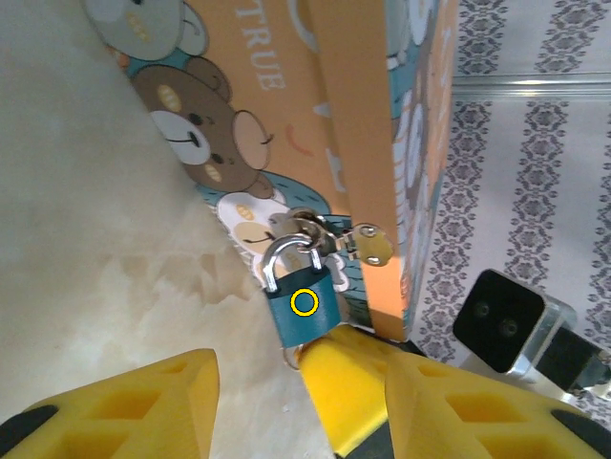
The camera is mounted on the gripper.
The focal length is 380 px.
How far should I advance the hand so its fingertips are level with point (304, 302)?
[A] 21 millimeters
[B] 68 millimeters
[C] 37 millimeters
[C] 37 millimeters
